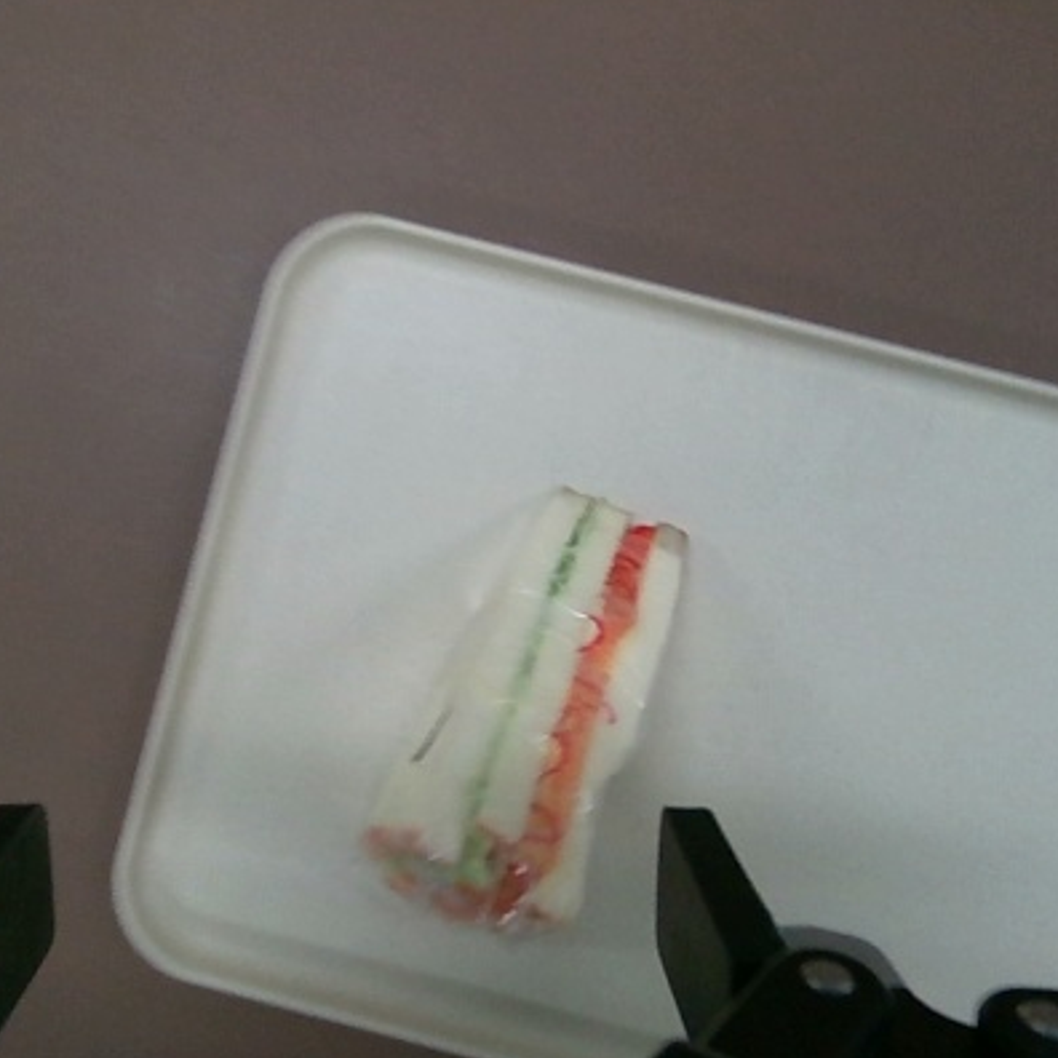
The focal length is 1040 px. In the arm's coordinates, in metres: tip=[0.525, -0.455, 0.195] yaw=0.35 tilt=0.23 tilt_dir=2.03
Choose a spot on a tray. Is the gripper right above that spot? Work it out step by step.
Tray: pixel (915, 559)
Where the gripper would land: (417, 678)
Gap right in the picture ≈ 0.169 m
Gap up in the picture ≈ 0.038 m
Picture right, in the arm's axes = (cos(yaw), sin(yaw)) = (cos(0.35), sin(0.35)) = (0.939, 0.343)
Picture up, in the arm's axes = (-sin(yaw), cos(yaw)) = (-0.343, 0.939)
Move = gap right * picture right + gap up * picture up = 0.169 * (0.939, 0.343) + 0.038 * (-0.343, 0.939) = (0.146, 0.094) m
Target = tip + move = (0.525, -0.455) + (0.146, 0.094) = (0.671, -0.361) m
Distance to move = sqrt(0.146^2 + 0.094^2) = 0.174 m
Lined up (within 0.02 m)? 0.174 >= 0.02, so no
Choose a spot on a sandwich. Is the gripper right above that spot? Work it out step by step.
Sandwich: pixel (538, 712)
Where the gripper would land: (417, 678)
Gap right in the picture ≈ 0.036 m
Gap up in the picture ≈ -0.003 m
Picture right, in the arm's axes = (cos(yaw), sin(yaw)) = (cos(0.35), sin(0.35)) = (0.939, 0.343)
Picture up, in the arm's axes = (-sin(yaw), cos(yaw)) = (-0.343, 0.939)
Move = gap right * picture right + gap up * picture up = 0.036 * (0.939, 0.343) + (-0.003) * (-0.343, 0.939) = (0.035, 0.010) m
Target = tip + move = (0.525, -0.455) + (0.035, 0.010) = (0.560, -0.445) m
Distance to move = sqrt(0.035^2 + 0.010^2) = 0.036 m
Lined up (within 0.02 m)? 0.036 >= 0.02, so no
